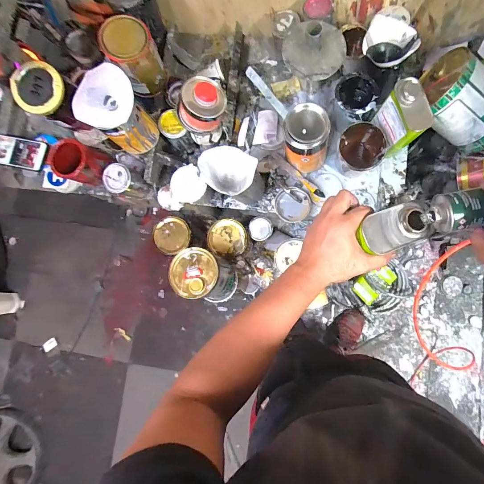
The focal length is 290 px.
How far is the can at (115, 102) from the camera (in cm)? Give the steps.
Opposite edges: (79, 84), (159, 137)
True size: about 21.8 cm
Size in pixels = sqrt((159 - 79)^2 + (137 - 84)^2) = 96 px
Depth = focal length * true size / size in pixels = 290 * 21.8 / 96 = 65.9 cm
